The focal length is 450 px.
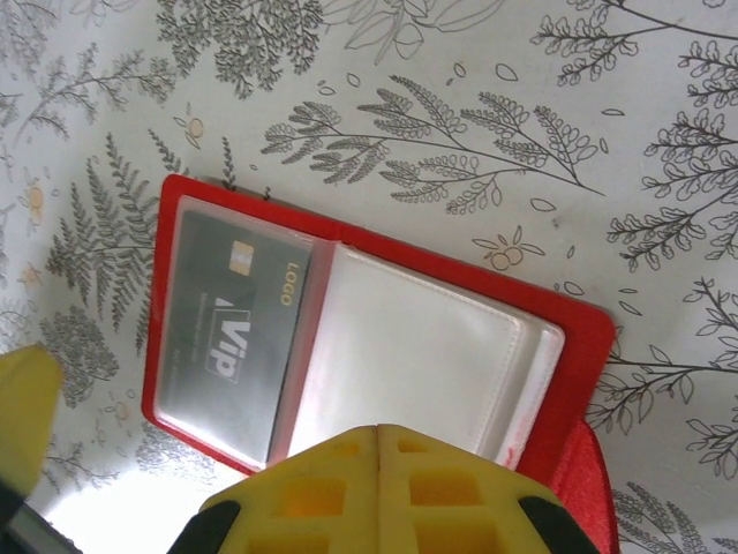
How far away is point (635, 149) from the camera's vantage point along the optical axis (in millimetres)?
109

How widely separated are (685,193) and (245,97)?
14.1 centimetres

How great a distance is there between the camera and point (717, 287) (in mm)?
104

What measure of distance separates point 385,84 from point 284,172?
4.7 cm

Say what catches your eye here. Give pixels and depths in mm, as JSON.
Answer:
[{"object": "pale pocket", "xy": [414, 359], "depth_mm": 133}, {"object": "single grey card", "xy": [236, 335], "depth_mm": 163}]

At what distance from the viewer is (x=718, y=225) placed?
0.10 meters

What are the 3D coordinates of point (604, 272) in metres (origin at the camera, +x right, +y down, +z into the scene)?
(0.060, -0.001, 0.115)

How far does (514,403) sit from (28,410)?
0.14 meters

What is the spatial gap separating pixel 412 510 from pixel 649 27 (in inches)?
4.61

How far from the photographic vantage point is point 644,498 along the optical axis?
0.12m

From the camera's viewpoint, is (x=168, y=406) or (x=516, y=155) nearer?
(x=516, y=155)

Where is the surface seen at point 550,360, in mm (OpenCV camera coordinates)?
(47, 22, 119)

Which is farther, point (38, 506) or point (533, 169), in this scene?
point (38, 506)

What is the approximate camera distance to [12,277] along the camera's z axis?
25.8 cm

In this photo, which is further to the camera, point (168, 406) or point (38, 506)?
point (38, 506)

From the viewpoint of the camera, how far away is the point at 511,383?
4.87 inches

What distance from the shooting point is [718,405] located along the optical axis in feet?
0.35

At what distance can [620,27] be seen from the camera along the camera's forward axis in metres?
0.11
